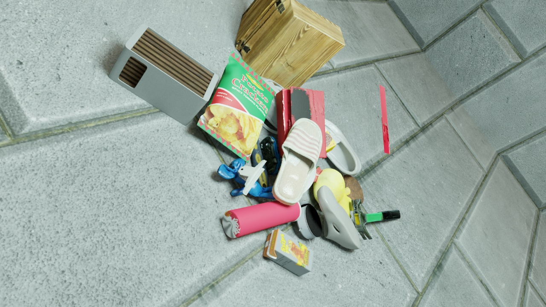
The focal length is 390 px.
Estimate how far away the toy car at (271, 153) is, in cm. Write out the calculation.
Edge pixels: (265, 137), (276, 174)
Physical size ≈ 11.7 cm
Size in pixels = √((276 − 265)² + (174 − 137)²) = 39 px
Depth = focal length × physical size / size in pixels = 390 × 11.7 / 39 = 117.0 cm
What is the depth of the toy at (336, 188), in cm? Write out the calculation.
Edge pixels: (323, 169), (349, 215)
Physical size ≈ 16.7 cm
Size in pixels = √((349 − 323)² + (215 − 169)²) = 53 px
Depth = focal length × physical size / size in pixels = 390 × 16.7 / 53 = 122.9 cm
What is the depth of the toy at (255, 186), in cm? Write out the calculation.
Edge pixels: (236, 158), (271, 199)
Physical size ≈ 14.3 cm
Size in pixels = √((271 − 236)² + (199 − 158)²) = 54 px
Depth = focal length × physical size / size in pixels = 390 × 14.3 / 54 = 103.3 cm
